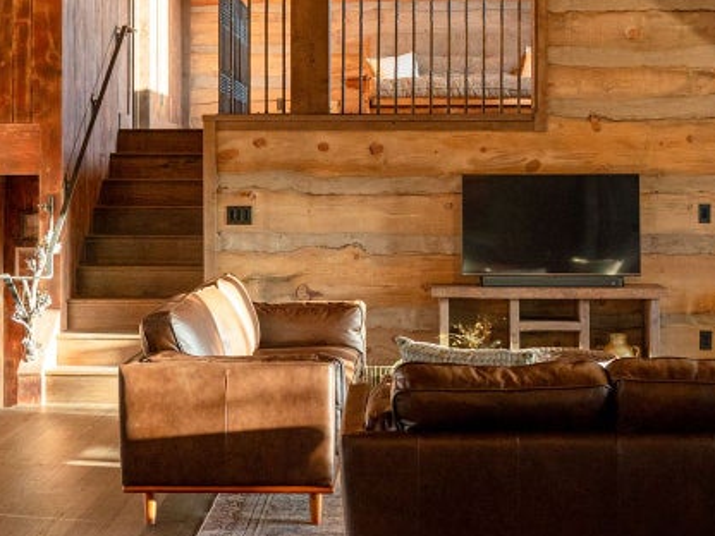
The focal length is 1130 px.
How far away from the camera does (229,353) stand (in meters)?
5.11

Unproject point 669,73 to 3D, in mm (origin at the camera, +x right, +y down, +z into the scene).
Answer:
(2026, -1268, 7220)

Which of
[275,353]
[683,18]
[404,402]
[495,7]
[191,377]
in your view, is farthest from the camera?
[495,7]

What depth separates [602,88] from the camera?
724cm

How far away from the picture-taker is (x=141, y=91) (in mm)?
9259

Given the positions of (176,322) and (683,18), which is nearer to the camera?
(176,322)

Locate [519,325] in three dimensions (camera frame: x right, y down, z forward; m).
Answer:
(1.02, 0.35, 7.14)

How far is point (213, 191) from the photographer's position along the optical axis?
7.34 metres

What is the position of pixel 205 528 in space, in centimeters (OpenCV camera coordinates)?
(-59, 100, 449)

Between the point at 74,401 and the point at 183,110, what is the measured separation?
4.09 metres

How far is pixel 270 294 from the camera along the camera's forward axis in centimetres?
738

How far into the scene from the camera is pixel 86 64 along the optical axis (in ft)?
25.8

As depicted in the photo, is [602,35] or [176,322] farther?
[602,35]

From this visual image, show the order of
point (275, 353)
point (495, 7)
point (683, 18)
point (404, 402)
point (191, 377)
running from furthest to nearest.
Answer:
point (495, 7) → point (683, 18) → point (275, 353) → point (191, 377) → point (404, 402)

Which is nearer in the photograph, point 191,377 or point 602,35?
point 191,377

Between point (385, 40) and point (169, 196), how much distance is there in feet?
9.32

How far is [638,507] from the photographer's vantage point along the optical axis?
3276 mm

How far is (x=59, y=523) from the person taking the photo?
15.1 ft

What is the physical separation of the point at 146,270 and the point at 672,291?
3494 millimetres

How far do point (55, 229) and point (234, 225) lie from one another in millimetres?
1150

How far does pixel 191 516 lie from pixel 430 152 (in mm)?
3336

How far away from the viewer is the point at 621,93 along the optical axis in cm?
724

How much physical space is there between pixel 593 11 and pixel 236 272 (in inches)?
114
